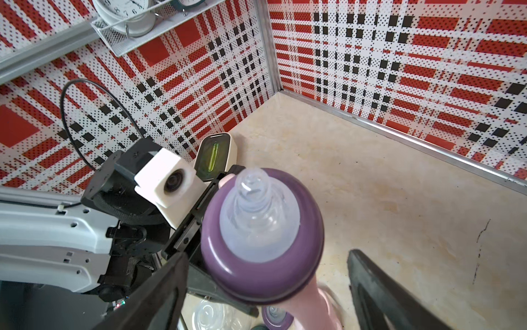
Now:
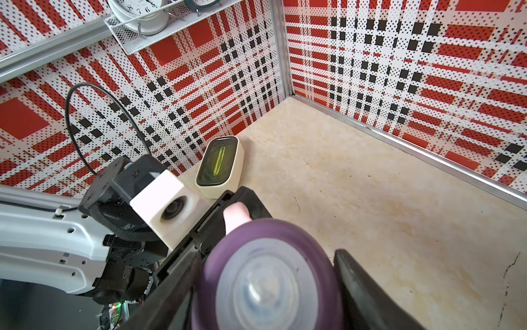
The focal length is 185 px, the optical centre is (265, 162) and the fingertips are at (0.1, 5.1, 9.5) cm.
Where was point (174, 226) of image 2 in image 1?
[176, 197]
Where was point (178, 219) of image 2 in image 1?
[179, 191]
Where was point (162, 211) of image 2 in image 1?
[164, 182]
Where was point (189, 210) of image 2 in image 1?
[188, 184]
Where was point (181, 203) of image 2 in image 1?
[180, 176]
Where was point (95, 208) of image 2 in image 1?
[98, 197]
